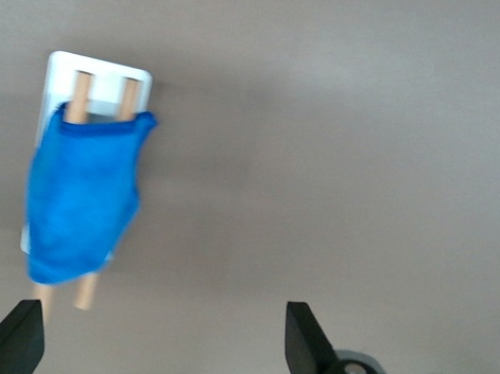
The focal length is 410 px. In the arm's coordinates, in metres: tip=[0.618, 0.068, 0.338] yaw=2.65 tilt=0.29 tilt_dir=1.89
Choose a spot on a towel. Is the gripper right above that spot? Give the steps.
Towel: pixel (82, 192)
Spot straight below the gripper: (124, 169)
Error right in the picture ~ -0.039 m
Error up in the picture ~ -0.012 m
Picture right, in the arm's axes = (cos(yaw), sin(yaw)) = (cos(2.65), sin(2.65)) = (-0.882, 0.472)
Picture up, in the arm's axes = (-sin(yaw), cos(yaw)) = (-0.472, -0.882)
Move = error right * picture right + error up * picture up = -0.039 * (-0.882, 0.472) + (-0.012) * (-0.472, -0.882) = (0.040, -0.008) m
New position = tip + move = (0.618, 0.068) + (0.040, -0.008) = (0.658, 0.060) m
Distance to move = sqrt(0.040**2 + (-0.008)**2) = 0.041 m
Lined up (within 0.02 m)? 0.041 >= 0.02, so no
